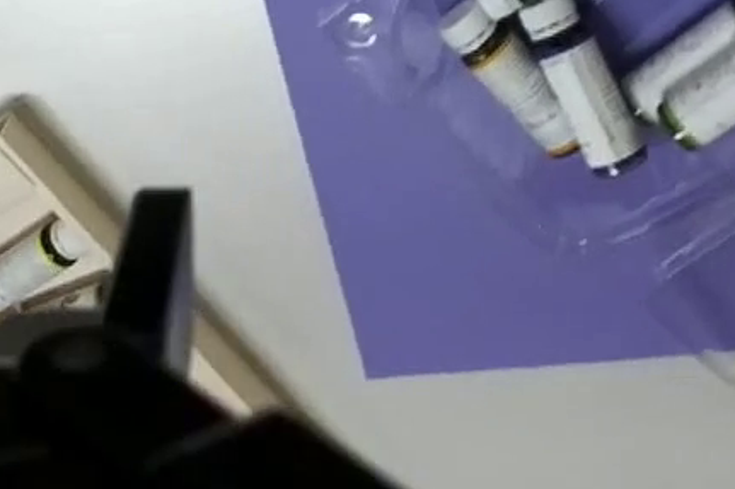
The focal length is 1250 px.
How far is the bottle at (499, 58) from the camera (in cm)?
53.6
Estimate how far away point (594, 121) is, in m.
0.506
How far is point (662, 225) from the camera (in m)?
0.572
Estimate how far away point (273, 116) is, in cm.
57.7
